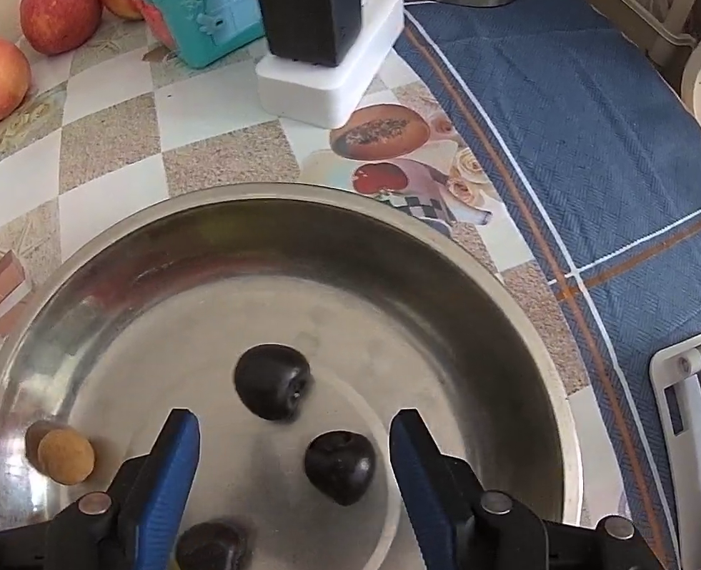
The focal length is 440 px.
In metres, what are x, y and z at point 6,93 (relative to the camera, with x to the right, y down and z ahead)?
(-0.236, -0.142, 0.217)

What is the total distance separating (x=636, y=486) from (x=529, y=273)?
0.355ft

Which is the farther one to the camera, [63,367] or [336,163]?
[336,163]

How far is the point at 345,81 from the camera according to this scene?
0.197m

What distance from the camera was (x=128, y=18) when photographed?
0.867ft

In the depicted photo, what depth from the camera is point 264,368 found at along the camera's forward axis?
14.8 centimetres

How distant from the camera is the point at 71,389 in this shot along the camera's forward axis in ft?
0.515

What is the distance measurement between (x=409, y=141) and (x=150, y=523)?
7.81 inches

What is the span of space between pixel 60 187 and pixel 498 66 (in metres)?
0.271

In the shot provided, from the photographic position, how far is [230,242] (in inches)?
6.77

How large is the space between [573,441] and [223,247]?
0.151m

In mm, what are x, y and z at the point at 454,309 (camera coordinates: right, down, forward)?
(38, 9, 158)

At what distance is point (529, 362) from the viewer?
0.456 feet

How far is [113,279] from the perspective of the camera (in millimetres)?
162

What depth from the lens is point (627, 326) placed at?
0.175 m

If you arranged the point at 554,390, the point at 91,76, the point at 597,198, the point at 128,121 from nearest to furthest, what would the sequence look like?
the point at 554,390 → the point at 597,198 → the point at 128,121 → the point at 91,76

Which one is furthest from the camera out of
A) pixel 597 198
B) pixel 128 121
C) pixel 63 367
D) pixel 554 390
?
pixel 128 121

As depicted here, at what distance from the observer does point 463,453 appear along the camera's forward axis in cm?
15.3

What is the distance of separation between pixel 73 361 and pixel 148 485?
11.3cm

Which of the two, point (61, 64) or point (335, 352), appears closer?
point (335, 352)

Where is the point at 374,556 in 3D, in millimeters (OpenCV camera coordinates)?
(12, 100, 141)

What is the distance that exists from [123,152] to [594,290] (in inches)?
9.91

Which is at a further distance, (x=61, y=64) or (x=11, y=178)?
(x=61, y=64)
